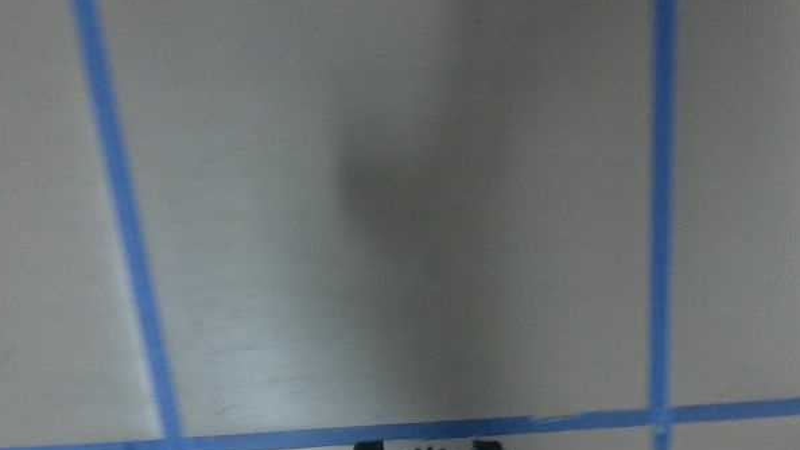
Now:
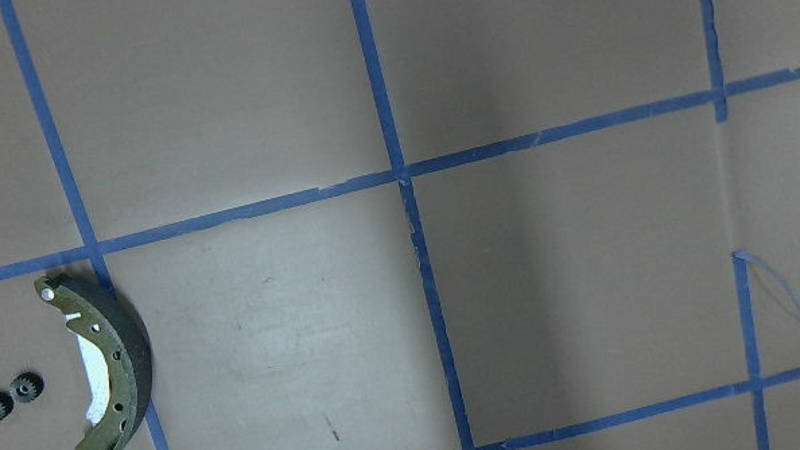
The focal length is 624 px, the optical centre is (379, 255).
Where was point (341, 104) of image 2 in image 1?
[602, 307]
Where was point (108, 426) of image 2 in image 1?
out of view
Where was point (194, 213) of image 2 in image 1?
[341, 421]
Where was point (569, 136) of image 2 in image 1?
out of view
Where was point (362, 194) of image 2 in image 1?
[593, 436]
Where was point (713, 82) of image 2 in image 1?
out of view
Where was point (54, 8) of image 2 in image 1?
[195, 83]
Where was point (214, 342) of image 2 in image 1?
out of view
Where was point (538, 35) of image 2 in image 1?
out of view
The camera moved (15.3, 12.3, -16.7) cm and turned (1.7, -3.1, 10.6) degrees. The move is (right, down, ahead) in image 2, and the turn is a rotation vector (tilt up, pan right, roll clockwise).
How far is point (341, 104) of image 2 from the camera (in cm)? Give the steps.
Same point in image 1: (602, 307)
Lens distortion: small
Without the rotation = (602, 307) rotated by (-1.7, 3.1, -10.6) degrees = (649, 281)
Disparity in x = 649 - 341 = 308 px
Pixels from centre = 649 - 379 = 270 px
Depth = (focal length × move right - pixels from centre × move ahead) / disparity = (624 × 15.3 - 270 × (-16.7)) / 308 = (9547.2 - (-4509)) / 308 = 14056.2 / 308 = 45.6 cm
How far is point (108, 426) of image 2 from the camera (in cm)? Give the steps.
Same point in image 1: out of view, so can't triangulate
Estimated depth ≈ 48.3 cm
